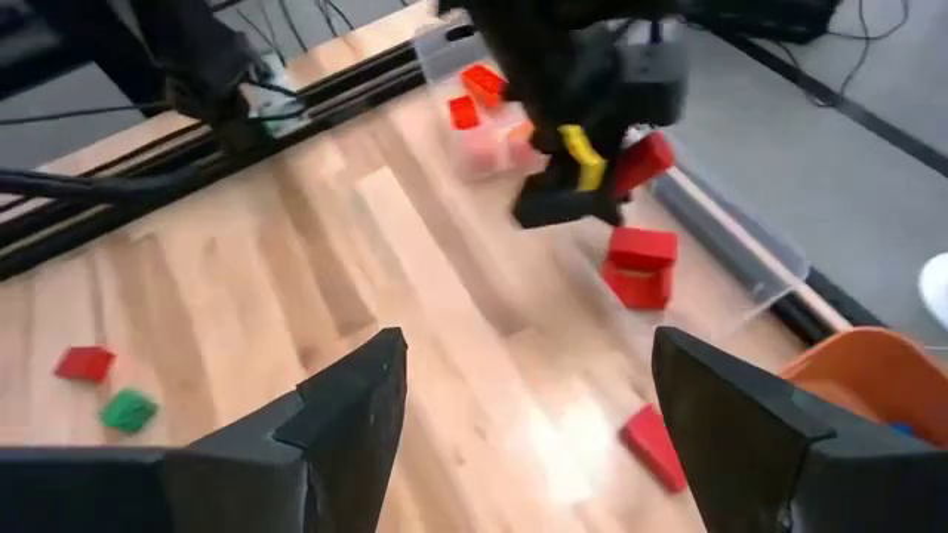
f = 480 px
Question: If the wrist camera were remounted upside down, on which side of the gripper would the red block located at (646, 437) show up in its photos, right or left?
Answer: Left

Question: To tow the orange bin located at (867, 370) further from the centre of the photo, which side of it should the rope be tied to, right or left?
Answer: Right

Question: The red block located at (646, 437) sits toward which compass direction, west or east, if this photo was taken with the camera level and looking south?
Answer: West

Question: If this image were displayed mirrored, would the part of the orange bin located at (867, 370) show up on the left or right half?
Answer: Left

